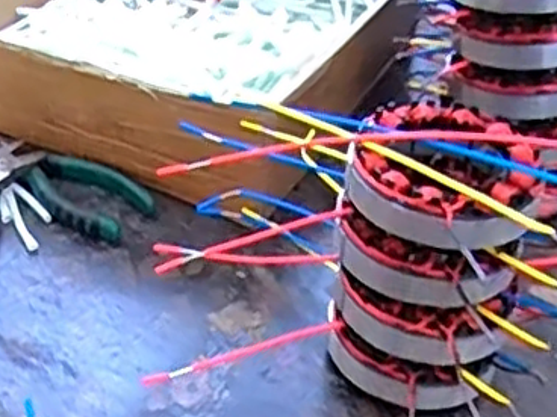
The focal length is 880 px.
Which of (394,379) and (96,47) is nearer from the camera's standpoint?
(394,379)

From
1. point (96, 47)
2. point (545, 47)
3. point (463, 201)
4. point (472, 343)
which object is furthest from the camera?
point (96, 47)

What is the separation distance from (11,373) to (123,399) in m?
0.06

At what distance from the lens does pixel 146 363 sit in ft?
1.52

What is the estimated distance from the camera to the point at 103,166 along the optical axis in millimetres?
576

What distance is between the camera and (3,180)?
1.795ft

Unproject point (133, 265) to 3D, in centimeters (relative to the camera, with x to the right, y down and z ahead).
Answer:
(-8.6, 3.4, 52.1)

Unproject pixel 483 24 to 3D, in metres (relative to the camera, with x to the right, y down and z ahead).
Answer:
(0.120, -0.108, 0.524)

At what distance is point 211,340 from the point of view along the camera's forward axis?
474 millimetres

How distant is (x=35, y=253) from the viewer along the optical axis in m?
0.52

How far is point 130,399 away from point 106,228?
4.90 inches

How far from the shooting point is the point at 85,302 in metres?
0.49

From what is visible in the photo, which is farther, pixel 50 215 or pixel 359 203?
pixel 50 215

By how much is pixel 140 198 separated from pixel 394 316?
212 mm

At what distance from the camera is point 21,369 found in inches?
17.76

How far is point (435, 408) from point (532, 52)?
21.3cm

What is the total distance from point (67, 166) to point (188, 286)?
13.1 cm

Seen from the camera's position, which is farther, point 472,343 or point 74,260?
point 74,260

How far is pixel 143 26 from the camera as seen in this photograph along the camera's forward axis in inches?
23.66

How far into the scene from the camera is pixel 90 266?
20.35 inches

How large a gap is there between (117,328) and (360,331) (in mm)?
135

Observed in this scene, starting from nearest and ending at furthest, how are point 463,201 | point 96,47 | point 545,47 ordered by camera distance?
point 463,201 → point 545,47 → point 96,47

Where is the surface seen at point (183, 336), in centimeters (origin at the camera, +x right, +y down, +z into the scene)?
(-5.1, 6.9, 48.0)
